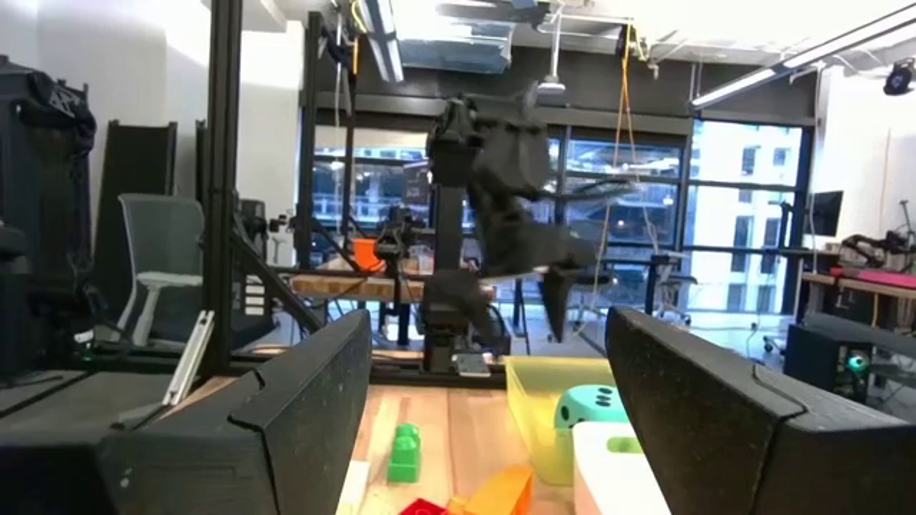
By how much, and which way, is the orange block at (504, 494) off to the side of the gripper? Right by 34 mm
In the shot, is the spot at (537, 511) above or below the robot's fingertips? Below
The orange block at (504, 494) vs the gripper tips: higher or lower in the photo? Lower
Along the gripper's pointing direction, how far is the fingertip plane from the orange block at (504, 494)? 226 mm
